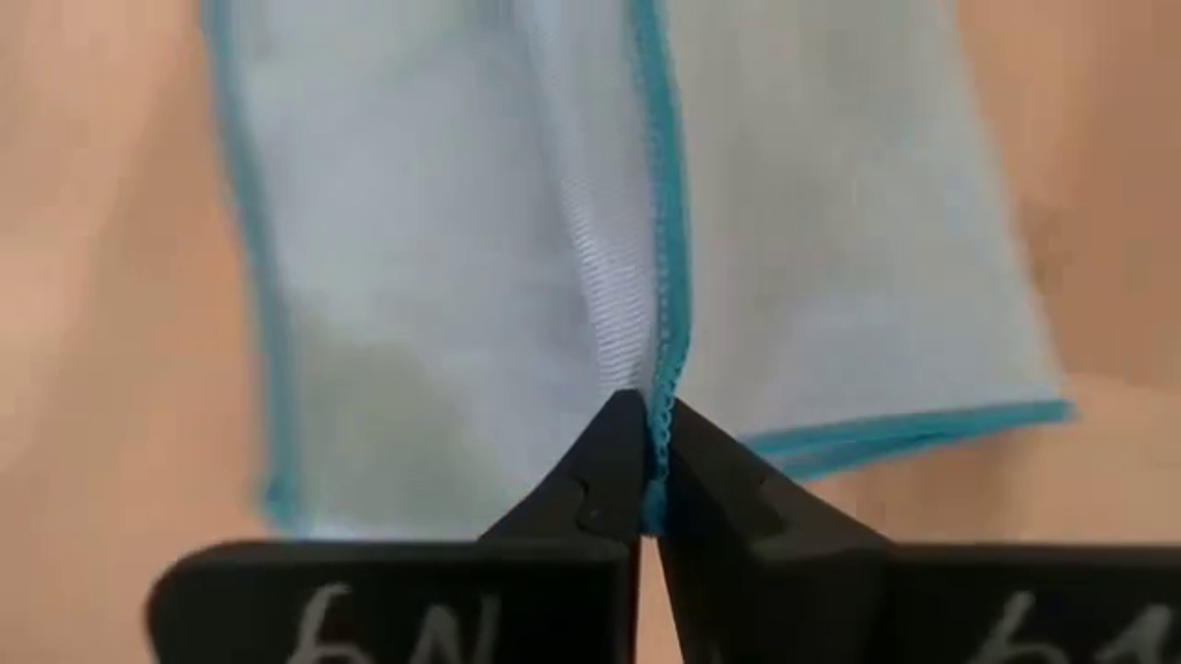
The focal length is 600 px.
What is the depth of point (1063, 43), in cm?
18.5
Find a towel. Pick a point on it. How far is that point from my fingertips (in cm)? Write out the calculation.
Where the fingertips would meet: at (646, 431), depth ~ 10.9 cm
Towel: at (477, 155), depth ~ 18.0 cm
Ahead = object depth - fingertip depth = 18.0 - 10.9 = 7.1 cm
Right of the fingertips ~ -4.4 cm
Down from the fingertips ~ -7.1 cm
Distance = sqrt(ahead**2 + right**2 + down**2) = sqrt(7.1**2 + (-4.4)**2 + (-7.1)**2) = 11.0 cm
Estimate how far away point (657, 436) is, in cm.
9.2
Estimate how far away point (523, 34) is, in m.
0.184
